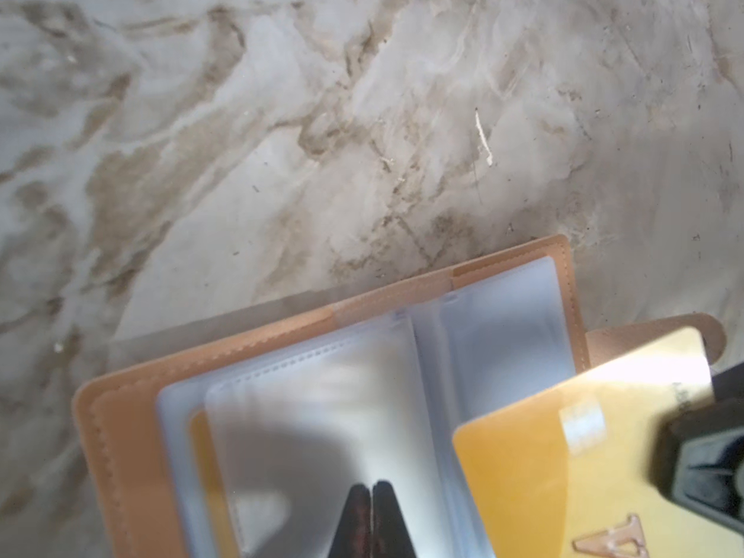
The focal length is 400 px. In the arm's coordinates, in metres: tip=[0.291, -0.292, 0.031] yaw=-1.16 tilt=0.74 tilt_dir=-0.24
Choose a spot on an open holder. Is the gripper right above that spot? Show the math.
Open holder: at (116, 462)
Where the gripper would land: (330, 483)
Gap right in the picture ≈ -0.051 m
Gap up in the picture ≈ 0.015 m
Picture right, in the arm's axes = (cos(yaw), sin(yaw)) = (cos(-1.16), sin(-1.16)) = (0.399, -0.917)
Picture up, in the arm's axes = (-sin(yaw), cos(yaw)) = (0.917, 0.399)
Move = gap right · picture right + gap up · picture up = -0.051 · (0.399, -0.917) + 0.015 · (0.917, 0.399) = (-0.007, 0.053) m
New position = tip + move = (0.291, -0.292) + (-0.007, 0.053) = (0.284, -0.239) m
Distance to move = √((-0.007)² + 0.053²) = 0.053 m
Lined up (within 0.02 m)? 0.053 ≥ 0.02, so no
